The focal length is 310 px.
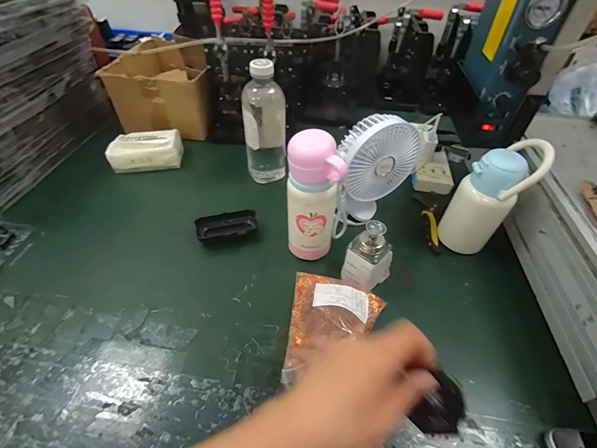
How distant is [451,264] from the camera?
1.774 ft

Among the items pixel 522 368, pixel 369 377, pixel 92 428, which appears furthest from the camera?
pixel 522 368

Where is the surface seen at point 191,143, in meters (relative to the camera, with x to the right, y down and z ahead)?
(-0.266, -0.200, 0.767)

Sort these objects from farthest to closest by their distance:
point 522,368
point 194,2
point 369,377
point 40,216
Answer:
point 194,2 > point 40,216 > point 522,368 > point 369,377

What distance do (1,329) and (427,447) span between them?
57.5 cm

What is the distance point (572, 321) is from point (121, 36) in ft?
4.584

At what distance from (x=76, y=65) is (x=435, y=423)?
3.099 feet

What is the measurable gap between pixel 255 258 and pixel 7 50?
0.583m

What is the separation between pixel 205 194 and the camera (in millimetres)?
650

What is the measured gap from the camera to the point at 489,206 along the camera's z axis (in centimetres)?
49.0

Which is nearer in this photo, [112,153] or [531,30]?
[531,30]

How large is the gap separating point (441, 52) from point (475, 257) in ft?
2.215

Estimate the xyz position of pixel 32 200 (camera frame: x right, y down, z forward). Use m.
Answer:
(-0.536, -0.047, 0.624)

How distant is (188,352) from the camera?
42.0cm

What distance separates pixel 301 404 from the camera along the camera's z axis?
22.9 centimetres

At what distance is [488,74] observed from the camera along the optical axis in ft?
1.596

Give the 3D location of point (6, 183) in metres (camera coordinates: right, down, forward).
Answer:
(-0.561, -0.077, 0.595)

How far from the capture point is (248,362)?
41.0 cm

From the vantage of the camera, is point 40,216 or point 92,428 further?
point 40,216

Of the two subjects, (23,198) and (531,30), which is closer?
(531,30)

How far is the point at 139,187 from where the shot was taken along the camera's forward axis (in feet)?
2.186

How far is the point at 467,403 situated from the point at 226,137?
2.329 ft

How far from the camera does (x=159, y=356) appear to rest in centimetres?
41.2
